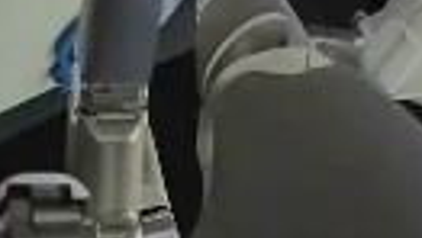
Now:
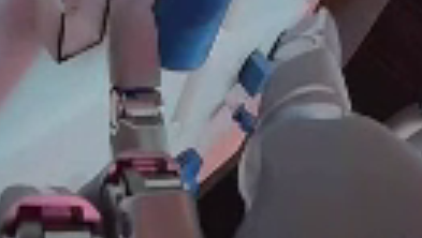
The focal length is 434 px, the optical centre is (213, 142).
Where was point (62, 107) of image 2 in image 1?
out of view
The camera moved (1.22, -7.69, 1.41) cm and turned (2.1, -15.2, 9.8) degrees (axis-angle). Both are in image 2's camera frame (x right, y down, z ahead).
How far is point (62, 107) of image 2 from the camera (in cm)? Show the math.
Match in image 1: out of view, so can't triangulate
Depth: about 17.3 cm
